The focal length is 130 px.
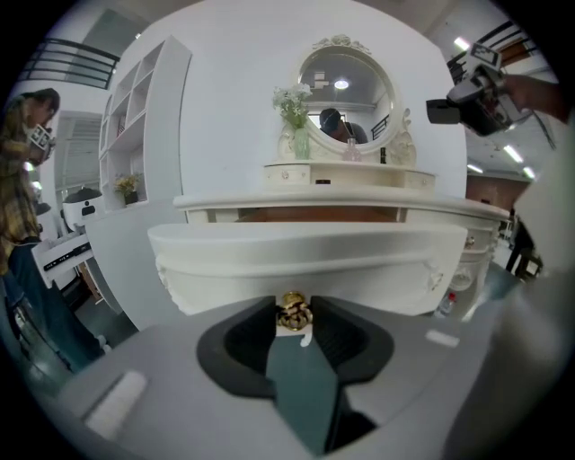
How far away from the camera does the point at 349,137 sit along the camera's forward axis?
515mm

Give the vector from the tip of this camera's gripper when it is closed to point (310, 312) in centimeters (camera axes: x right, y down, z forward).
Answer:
(0.5, 0.8, -1.7)

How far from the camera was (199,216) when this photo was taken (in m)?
0.26

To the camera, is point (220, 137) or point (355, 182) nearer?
point (355, 182)

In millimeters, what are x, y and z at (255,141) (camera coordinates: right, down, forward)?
(-180, -438, 583)

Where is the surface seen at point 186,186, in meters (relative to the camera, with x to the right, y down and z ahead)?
(-0.669, -0.282, 0.709)

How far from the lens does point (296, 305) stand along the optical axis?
0.09m

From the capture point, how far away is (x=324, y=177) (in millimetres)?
489

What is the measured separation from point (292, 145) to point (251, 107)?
0.33m

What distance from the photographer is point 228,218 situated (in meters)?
0.26

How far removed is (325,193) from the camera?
20.6cm

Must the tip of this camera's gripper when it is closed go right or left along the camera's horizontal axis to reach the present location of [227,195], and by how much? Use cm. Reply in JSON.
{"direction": "left", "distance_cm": 12.1}

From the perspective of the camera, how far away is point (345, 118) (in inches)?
19.55

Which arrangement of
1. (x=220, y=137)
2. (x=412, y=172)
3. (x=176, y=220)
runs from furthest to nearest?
(x=176, y=220) → (x=220, y=137) → (x=412, y=172)

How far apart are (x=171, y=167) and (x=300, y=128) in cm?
78.6

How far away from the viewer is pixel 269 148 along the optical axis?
0.59 metres

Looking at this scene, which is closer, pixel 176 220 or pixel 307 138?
pixel 307 138

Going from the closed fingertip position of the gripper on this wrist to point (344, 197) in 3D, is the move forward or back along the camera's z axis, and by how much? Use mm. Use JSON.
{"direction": "forward", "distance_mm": 95}

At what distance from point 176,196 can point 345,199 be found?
3.134 feet

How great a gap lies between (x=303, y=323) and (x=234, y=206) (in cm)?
20.5

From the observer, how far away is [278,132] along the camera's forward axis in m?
0.56

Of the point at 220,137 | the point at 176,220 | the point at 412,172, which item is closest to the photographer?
the point at 412,172

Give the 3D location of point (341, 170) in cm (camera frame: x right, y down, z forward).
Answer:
(18.6, -22.9, 47.1)

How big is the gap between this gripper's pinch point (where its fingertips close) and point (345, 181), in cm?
49.9

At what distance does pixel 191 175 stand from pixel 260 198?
78.6cm

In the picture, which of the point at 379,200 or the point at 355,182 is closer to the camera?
the point at 379,200

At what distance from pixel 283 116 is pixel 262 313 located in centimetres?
58.5
